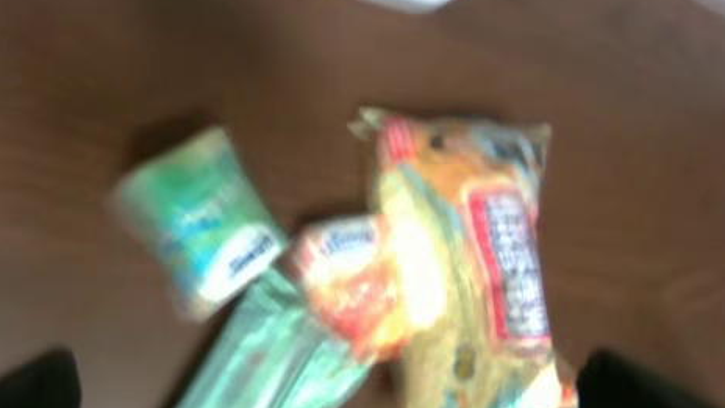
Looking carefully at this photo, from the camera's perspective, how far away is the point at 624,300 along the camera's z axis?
43.2 cm

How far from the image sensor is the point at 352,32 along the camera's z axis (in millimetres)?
331

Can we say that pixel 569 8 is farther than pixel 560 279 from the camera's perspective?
Yes

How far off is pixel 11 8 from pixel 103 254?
0.418 feet

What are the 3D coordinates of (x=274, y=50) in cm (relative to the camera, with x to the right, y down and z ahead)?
(-5.3, -9.2, 30.1)

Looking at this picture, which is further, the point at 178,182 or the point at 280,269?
the point at 280,269

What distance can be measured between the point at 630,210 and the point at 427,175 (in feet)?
0.836

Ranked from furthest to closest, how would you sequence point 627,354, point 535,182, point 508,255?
point 627,354
point 535,182
point 508,255

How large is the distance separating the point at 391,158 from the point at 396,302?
8.3 centimetres

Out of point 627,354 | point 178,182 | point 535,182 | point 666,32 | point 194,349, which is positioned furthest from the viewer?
point 666,32

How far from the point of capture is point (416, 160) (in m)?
0.292

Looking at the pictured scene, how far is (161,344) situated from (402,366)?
0.419ft

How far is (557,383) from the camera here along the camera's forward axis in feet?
0.893

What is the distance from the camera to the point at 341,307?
272mm

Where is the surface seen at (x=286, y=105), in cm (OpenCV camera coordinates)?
(-4.6, -5.9, 30.0)

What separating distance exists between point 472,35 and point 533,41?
65 mm

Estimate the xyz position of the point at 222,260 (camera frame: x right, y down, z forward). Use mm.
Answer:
(-65, 26, 231)

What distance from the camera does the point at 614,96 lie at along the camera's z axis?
46.5 centimetres

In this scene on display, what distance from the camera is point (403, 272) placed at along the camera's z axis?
0.926ft

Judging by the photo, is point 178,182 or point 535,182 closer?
point 178,182

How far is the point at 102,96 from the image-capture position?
24.8 centimetres

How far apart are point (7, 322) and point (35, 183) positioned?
0.064 m

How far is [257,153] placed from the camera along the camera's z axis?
0.940 feet
